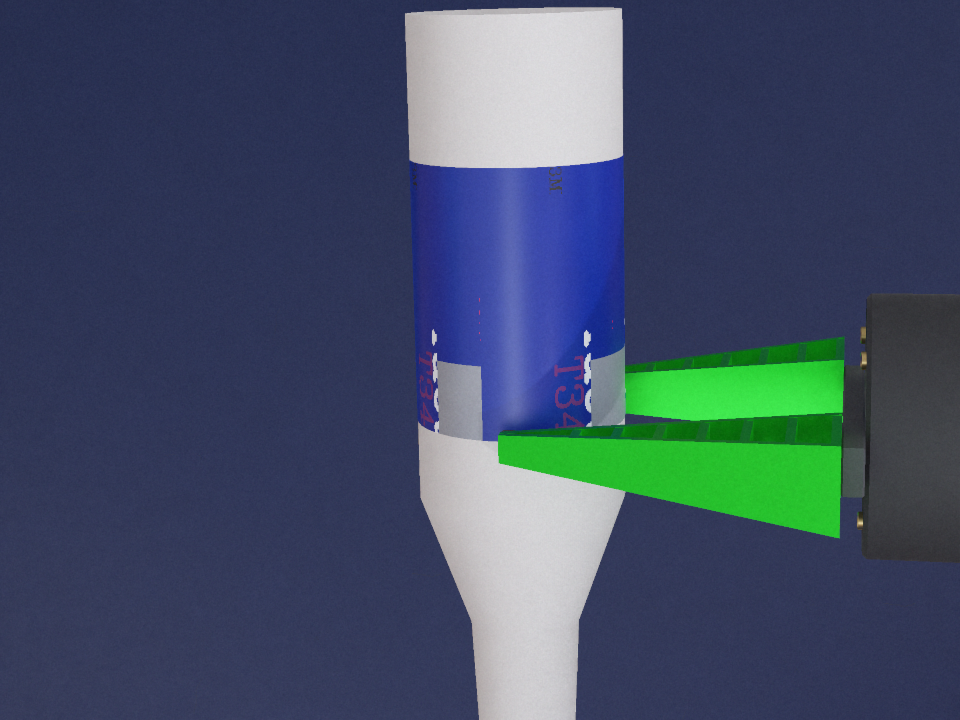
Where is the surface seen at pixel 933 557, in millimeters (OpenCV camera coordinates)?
(123, 53, 492)

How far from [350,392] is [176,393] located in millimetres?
140

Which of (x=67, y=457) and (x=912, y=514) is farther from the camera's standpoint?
(x=67, y=457)

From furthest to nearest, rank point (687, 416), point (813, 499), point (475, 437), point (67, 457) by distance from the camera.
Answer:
1. point (67, 457)
2. point (687, 416)
3. point (475, 437)
4. point (813, 499)

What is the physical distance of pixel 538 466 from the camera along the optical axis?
487 mm

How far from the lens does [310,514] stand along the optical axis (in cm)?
138.3

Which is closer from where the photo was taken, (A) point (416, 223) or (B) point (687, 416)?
(A) point (416, 223)

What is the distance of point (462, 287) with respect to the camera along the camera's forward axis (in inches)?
19.40

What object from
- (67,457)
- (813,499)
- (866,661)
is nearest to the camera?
(813,499)

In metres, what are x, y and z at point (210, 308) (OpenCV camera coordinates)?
(-0.224, -0.043, 1.512)

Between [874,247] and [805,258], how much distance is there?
0.195 feet

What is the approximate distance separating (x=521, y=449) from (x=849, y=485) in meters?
0.087

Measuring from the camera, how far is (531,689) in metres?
0.529

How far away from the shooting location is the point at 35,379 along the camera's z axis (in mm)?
1474

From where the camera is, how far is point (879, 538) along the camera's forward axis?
1.590 ft

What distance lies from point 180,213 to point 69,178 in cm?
11.3

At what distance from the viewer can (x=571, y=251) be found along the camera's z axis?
49.0 centimetres

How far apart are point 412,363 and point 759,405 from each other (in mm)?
934

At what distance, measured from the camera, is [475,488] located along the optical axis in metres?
0.504

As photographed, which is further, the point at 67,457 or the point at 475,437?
the point at 67,457

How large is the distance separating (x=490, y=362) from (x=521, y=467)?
0.098 ft

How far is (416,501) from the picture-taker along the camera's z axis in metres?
1.386

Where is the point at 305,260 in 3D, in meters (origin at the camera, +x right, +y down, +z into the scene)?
(-0.148, -0.084, 1.541)
